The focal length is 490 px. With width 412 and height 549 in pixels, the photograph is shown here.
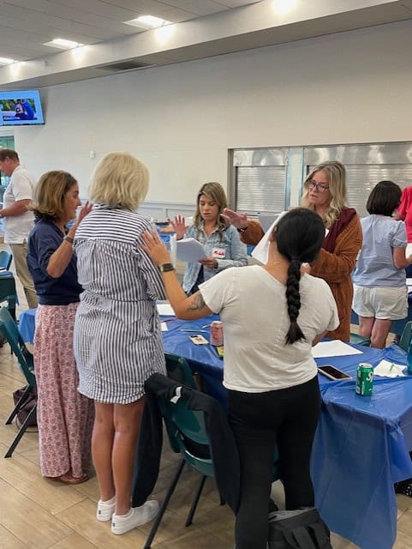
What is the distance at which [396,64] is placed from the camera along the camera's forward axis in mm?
5137

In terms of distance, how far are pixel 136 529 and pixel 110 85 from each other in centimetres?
755

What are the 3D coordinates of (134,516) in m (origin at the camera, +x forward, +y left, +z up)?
(2.08, 0.30, -1.04)

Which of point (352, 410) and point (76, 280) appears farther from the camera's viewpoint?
point (76, 280)

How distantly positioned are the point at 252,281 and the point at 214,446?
0.54 m

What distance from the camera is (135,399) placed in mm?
1905

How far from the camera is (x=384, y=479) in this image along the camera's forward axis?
164cm

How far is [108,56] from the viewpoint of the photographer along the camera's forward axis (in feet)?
23.0

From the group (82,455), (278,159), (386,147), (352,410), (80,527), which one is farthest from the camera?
(278,159)

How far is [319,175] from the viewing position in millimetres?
2533

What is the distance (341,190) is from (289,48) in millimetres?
4126

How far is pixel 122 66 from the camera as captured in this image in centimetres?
736

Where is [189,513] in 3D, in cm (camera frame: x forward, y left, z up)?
(214, 7, -105)

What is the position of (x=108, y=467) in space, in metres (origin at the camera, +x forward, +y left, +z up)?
(2.05, 0.41, -0.81)

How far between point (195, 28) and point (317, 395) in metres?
5.51

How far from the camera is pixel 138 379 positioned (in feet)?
6.16

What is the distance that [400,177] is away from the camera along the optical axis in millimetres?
5391

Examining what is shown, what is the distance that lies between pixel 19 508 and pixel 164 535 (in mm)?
705

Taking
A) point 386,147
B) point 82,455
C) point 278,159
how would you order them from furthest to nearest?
point 278,159 → point 386,147 → point 82,455

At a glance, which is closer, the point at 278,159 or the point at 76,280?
the point at 76,280

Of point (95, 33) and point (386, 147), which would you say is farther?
point (95, 33)

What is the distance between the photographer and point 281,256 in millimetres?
1487

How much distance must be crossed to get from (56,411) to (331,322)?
1443 mm
